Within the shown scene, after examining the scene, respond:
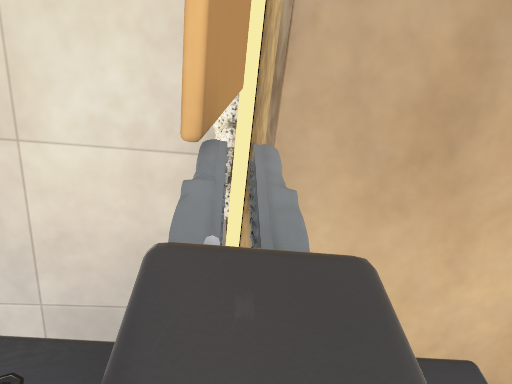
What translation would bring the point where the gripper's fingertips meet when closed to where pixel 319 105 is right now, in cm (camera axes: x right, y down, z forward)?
(5.4, -4.9, 11.3)

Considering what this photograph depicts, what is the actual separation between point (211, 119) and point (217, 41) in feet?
0.095

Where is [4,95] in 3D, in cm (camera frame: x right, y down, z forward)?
(-69.3, -26.6, 105.3)

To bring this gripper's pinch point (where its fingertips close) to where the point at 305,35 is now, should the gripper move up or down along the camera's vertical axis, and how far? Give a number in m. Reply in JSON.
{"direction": "up", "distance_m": 0.092}

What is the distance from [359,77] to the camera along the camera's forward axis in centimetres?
27.5

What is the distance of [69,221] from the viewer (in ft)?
4.016

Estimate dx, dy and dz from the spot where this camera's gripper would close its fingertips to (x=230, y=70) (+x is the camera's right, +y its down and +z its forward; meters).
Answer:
(-0.005, -0.045, 0.018)

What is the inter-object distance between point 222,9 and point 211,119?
1.61 inches

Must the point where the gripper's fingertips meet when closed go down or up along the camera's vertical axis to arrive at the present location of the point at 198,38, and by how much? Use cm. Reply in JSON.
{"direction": "up", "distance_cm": 3.5}

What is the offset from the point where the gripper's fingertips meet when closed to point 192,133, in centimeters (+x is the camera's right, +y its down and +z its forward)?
(-1.5, -0.6, -3.4)

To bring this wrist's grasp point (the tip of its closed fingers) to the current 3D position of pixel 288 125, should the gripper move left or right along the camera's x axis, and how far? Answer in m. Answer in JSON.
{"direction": "right", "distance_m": 0.032}

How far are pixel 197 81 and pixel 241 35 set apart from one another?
0.315 ft

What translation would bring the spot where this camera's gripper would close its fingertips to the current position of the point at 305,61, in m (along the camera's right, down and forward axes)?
(0.042, -0.077, 0.099)

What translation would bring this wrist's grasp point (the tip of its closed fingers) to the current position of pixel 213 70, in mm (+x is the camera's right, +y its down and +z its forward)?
(-8, -31, -26)

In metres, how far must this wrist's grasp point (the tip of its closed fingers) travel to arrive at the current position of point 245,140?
0.497

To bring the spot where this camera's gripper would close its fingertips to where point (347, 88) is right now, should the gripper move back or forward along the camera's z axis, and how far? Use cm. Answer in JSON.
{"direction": "forward", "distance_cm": 10.9}

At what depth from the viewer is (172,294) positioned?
0.042 meters

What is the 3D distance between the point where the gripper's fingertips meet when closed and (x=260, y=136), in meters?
0.406

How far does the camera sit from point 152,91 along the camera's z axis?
3.554 ft

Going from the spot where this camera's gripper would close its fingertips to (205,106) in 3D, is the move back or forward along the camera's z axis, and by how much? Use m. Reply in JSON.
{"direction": "back", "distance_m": 0.032}
